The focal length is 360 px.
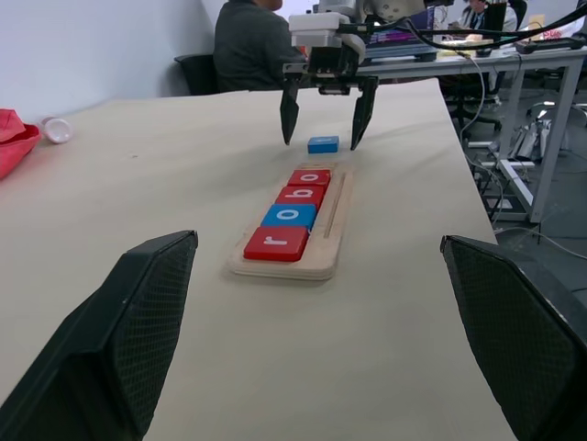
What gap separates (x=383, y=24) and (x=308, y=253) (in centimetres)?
26.7

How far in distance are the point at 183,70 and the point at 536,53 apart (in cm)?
115.7

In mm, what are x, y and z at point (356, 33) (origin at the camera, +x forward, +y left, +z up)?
(324, -56, 172)

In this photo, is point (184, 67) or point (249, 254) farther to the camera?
point (184, 67)

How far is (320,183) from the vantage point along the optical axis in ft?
0.922

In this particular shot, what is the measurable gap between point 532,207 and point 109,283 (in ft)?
5.441

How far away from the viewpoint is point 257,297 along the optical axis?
18.8 centimetres

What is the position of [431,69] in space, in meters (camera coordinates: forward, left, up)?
(1.238, -0.475, 0.531)

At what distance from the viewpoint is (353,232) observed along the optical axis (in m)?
0.234

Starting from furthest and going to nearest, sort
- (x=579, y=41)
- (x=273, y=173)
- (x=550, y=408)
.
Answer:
1. (x=579, y=41)
2. (x=273, y=173)
3. (x=550, y=408)

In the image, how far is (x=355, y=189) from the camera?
28.8cm

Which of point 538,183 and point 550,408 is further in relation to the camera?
point 538,183

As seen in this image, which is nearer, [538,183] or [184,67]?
[184,67]

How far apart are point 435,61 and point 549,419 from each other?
1.411 m

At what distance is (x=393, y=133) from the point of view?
1.323 ft

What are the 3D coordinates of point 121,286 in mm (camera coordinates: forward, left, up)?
(65, 32, -12)

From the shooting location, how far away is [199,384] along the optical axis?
0.130 metres

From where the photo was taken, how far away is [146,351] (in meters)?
0.067

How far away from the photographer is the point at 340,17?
0.309 m

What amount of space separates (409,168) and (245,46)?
35.91 inches

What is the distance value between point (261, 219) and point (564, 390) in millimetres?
200

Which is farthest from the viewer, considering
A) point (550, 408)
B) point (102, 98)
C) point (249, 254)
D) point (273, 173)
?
point (102, 98)

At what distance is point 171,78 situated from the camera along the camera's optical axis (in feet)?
3.411
